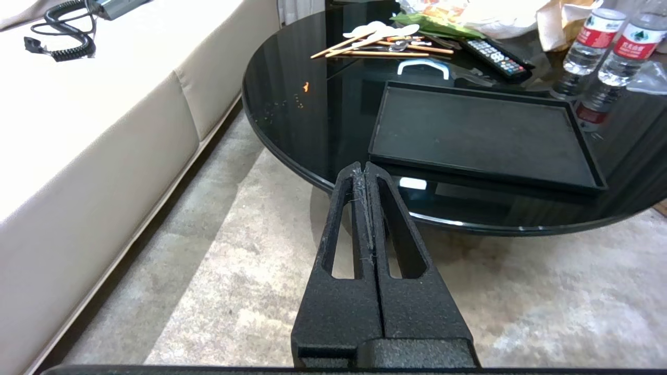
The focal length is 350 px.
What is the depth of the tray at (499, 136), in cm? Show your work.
Real span ~ 36.3 cm
Edges: (376, 119), (589, 149)
Span in pixels = sqrt((589 - 376)**2 + (149 - 119)**2) = 215 px
Distance from the camera = focal length * real span / span in pixels = 350 * 36.3 / 215 = 59.1 cm
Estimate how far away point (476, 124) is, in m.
0.644
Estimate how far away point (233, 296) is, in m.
0.904
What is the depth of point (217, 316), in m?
0.868
